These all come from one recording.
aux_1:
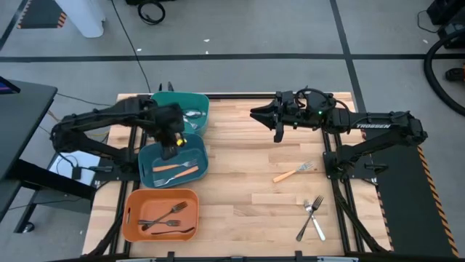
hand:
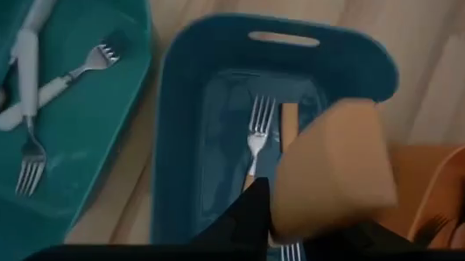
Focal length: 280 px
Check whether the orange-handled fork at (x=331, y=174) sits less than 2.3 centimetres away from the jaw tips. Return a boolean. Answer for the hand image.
False
